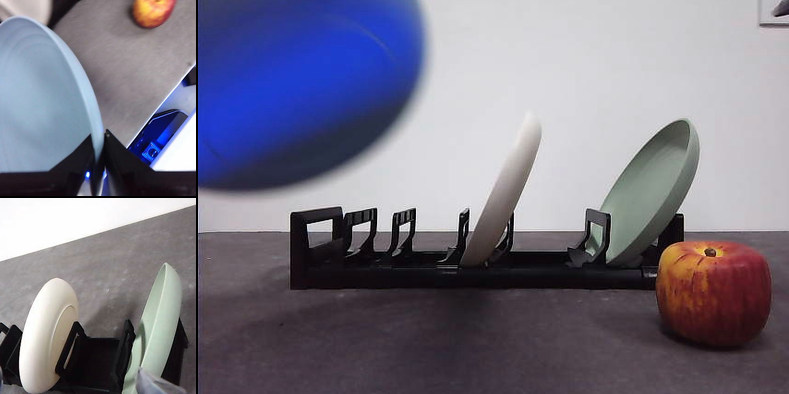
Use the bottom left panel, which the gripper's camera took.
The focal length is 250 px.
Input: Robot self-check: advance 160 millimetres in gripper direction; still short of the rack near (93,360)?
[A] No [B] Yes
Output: B
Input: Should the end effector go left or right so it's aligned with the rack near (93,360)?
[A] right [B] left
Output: A
